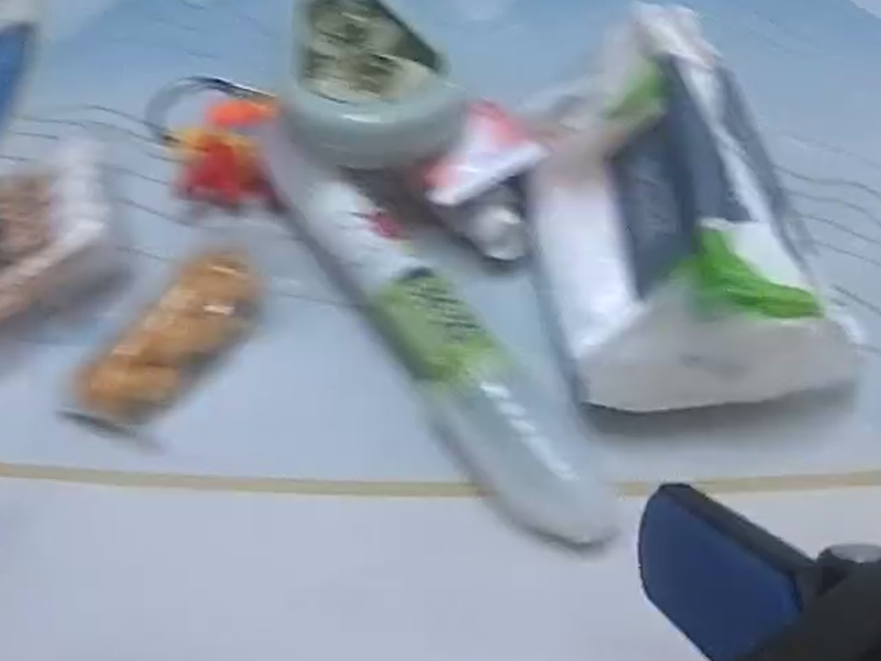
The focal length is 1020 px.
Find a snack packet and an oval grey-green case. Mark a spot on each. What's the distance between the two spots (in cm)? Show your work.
Snack packet: at (178, 340), depth ≈ 25.3 cm
Oval grey-green case: at (363, 73), depth ≈ 27.1 cm
Difference across the image ≈ 8.4 cm
Depth difference = 27.1 − 25.3 = 1.8 cm
Total distance = √(difference across the image² + depth difference²) = √(8.4² + 1.8²) = 8.6 cm
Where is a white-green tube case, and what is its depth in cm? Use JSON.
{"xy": [438, 360], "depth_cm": 23.8}
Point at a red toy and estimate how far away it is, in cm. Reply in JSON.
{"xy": [226, 155], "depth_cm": 29.1}
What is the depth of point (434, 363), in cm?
23.8
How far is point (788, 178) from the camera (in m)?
0.283
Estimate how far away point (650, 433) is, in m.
0.240
